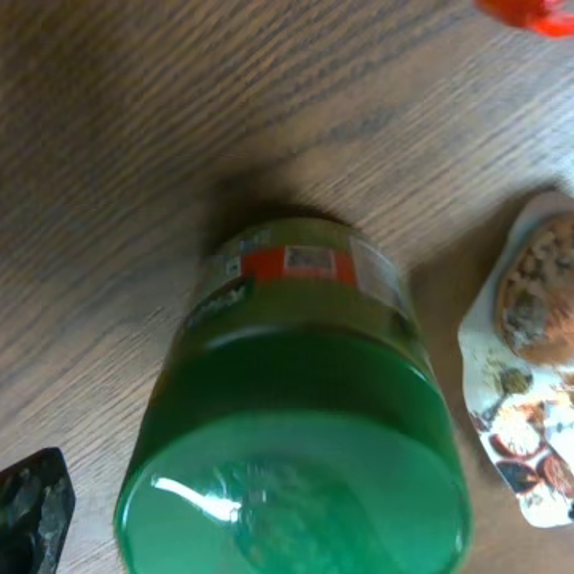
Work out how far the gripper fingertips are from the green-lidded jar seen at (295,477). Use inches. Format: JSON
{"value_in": 0.5}
